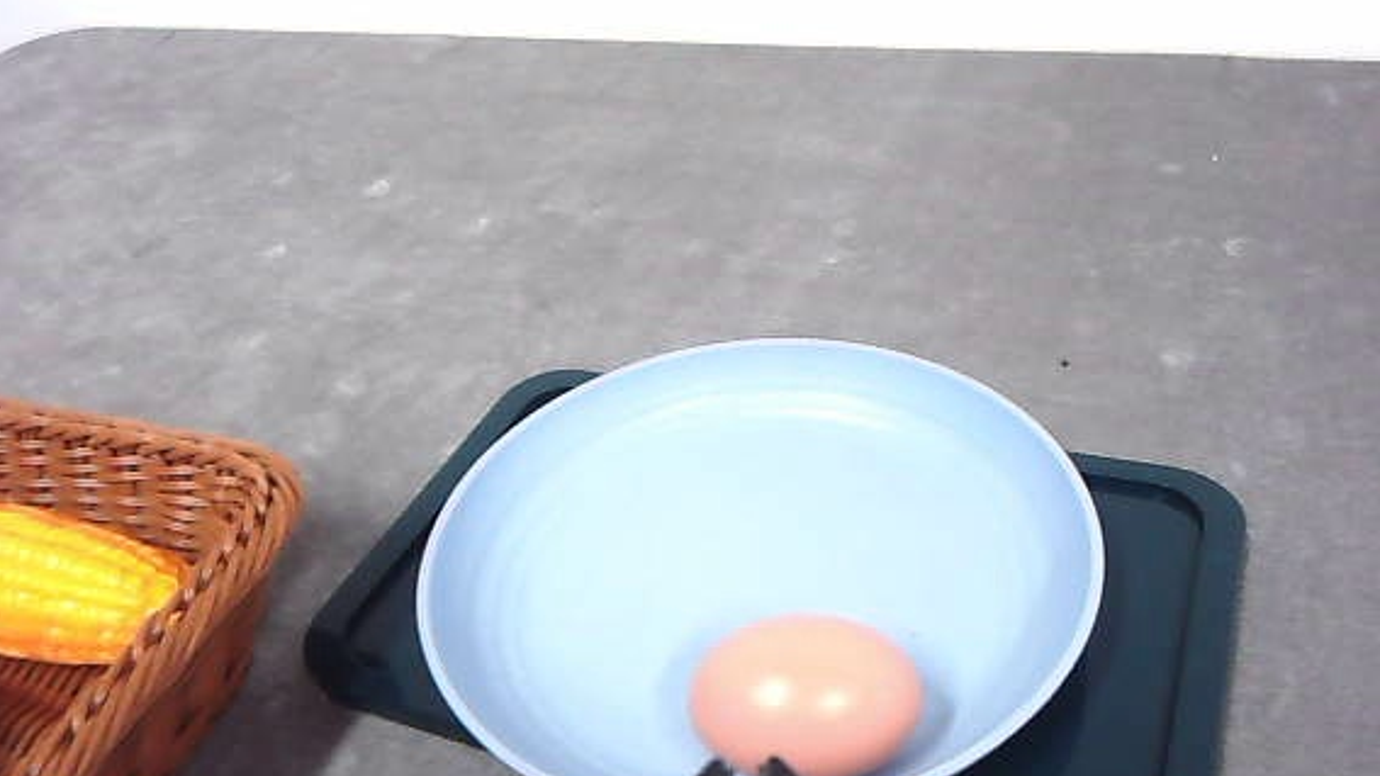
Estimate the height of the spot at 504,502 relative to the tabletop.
2.3 cm

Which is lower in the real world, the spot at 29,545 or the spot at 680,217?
the spot at 680,217

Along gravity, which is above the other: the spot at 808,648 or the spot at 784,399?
the spot at 808,648

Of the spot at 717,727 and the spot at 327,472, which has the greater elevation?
the spot at 717,727

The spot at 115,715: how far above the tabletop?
6.0 cm

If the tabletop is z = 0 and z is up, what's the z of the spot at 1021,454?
2.7 cm

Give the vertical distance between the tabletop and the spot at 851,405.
2.0 cm

